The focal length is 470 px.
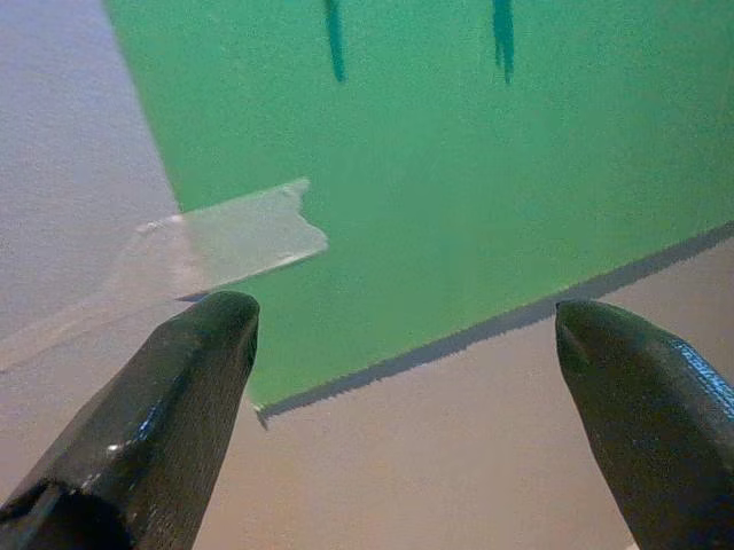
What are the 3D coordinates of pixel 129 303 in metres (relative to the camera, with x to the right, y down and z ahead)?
(-0.130, 0.014, 0.252)

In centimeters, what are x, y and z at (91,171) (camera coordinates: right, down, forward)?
(-13.2, -5.1, 22.0)

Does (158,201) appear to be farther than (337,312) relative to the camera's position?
No

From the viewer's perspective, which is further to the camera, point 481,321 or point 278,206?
point 481,321

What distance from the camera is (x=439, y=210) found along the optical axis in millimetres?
297

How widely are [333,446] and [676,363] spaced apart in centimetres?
32.1

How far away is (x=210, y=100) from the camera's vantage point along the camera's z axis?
22.4cm

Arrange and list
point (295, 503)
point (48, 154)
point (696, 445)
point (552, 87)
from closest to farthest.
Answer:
point (696, 445), point (48, 154), point (552, 87), point (295, 503)

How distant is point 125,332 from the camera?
0.258 metres

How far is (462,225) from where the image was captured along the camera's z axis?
308 millimetres

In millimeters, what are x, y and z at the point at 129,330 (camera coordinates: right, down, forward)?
(-134, 29, 258)

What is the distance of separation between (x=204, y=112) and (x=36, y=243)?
103 mm

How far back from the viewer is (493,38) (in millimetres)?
264

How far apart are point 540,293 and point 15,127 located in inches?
13.57

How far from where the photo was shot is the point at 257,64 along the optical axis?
0.224 meters

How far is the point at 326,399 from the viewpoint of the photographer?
332 mm

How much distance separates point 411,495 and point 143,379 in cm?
41.1

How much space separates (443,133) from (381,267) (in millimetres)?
90

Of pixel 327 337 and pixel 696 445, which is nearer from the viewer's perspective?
pixel 696 445

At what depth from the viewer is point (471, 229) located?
31.2 cm

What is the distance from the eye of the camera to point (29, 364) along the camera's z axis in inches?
9.71

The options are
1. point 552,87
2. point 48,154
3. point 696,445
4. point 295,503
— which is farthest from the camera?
point 295,503

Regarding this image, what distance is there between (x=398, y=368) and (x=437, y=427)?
0.291 ft
